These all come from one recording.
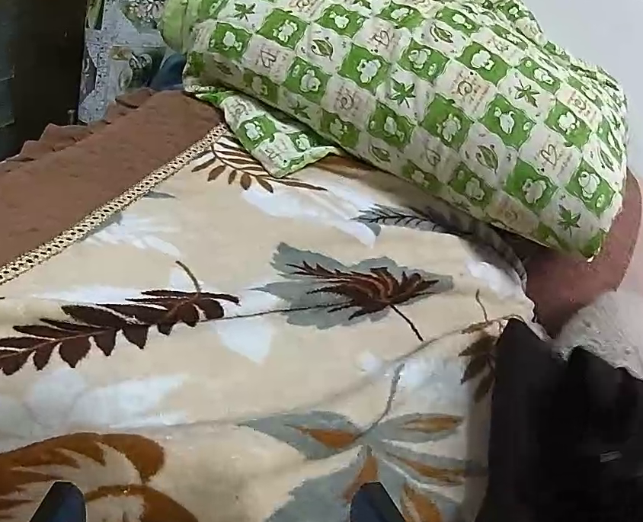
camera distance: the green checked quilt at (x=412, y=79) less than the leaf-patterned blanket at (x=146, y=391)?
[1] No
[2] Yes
[1]
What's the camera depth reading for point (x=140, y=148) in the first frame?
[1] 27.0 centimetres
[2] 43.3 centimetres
[2]
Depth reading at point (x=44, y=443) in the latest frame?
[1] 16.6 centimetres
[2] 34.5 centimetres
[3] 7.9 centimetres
[1]
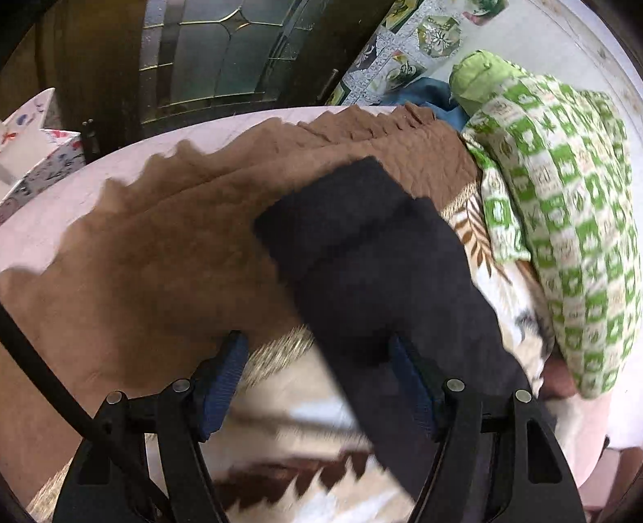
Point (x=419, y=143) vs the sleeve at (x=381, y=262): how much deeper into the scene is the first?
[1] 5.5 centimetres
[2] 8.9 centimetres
[2]
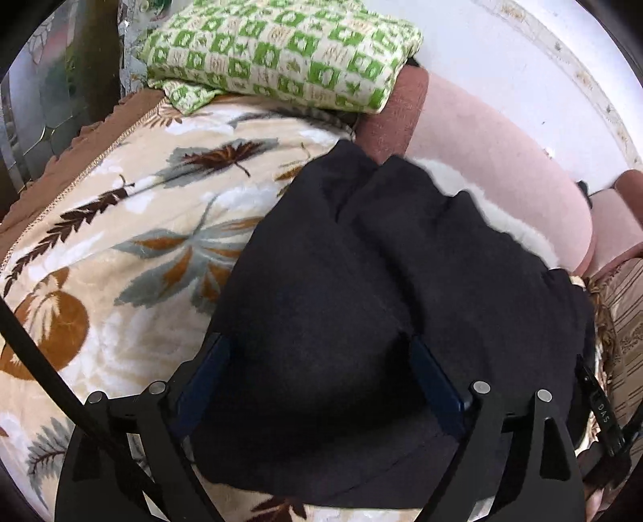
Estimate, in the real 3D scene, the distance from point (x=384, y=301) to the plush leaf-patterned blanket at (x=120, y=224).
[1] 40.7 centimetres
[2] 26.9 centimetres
[2]
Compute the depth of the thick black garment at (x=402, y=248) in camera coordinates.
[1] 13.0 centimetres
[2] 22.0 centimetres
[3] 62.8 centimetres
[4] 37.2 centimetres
[1]
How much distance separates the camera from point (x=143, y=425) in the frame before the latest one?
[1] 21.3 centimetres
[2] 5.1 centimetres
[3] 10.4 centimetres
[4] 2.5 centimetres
[2]
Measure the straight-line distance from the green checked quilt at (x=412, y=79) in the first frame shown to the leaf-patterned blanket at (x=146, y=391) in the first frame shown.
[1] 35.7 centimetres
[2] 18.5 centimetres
[1]
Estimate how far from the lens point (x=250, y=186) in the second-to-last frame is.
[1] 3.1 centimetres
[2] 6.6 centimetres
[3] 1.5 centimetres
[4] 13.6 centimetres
[4]
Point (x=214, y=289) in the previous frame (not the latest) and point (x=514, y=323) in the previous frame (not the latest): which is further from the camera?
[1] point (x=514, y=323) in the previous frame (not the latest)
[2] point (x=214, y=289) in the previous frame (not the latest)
[1]
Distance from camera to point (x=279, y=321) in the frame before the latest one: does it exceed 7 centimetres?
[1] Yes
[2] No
[1]
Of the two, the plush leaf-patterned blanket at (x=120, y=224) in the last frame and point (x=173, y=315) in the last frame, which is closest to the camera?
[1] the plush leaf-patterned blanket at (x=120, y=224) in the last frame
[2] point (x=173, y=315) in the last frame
[2]
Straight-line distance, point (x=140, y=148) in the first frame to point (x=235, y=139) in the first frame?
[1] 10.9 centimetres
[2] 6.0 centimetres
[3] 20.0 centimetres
[1]
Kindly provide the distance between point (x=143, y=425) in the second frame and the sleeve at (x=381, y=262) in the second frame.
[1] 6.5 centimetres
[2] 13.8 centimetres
[2]
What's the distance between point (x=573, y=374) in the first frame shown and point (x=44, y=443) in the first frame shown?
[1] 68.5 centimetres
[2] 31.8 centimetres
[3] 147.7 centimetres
[2]
